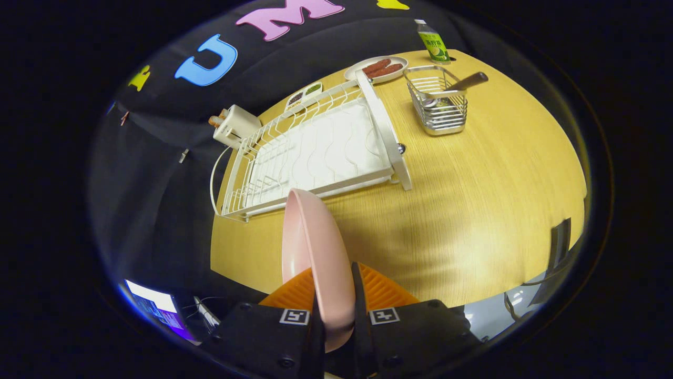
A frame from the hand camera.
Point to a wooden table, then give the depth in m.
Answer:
(x=473, y=200), 0.179 m
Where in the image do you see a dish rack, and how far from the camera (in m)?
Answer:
(x=310, y=152), 0.353 m
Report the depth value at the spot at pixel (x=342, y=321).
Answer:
0.067 m, roughly.
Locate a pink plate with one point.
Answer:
(x=315, y=252)
